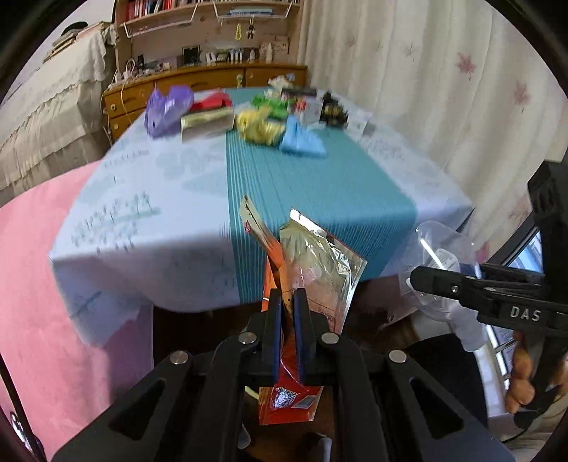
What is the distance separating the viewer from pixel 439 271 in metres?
0.125

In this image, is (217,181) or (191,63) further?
(191,63)

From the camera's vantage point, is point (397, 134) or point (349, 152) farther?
point (397, 134)

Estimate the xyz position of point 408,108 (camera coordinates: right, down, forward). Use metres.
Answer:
(0.345, -0.362, 0.452)

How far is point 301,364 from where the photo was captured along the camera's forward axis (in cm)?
6.8

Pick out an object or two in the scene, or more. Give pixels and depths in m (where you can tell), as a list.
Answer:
- purple bag [165, 108]: 0.286 m
- teal striped runner [305, 192]: 0.237 m
- blue mask [302, 139]: 0.295 m
- curtain [444, 89]
- yellow wrapper [257, 124]: 0.281 m
- pink floor covering [32, 284]

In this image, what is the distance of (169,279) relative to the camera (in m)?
0.214

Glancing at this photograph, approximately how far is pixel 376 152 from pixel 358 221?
18.9 centimetres

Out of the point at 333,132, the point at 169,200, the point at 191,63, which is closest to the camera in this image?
the point at 169,200

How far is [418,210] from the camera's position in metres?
0.248

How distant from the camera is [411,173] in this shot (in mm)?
307

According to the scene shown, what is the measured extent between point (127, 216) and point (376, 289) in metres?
0.734

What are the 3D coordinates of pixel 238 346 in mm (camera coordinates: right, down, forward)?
(-17, 40, 74)

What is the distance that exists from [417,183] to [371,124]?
0.836 feet

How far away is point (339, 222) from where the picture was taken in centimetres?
22.0

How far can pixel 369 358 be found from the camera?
70 mm

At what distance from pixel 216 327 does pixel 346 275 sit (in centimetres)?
73.8

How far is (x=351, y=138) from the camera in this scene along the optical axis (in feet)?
1.198
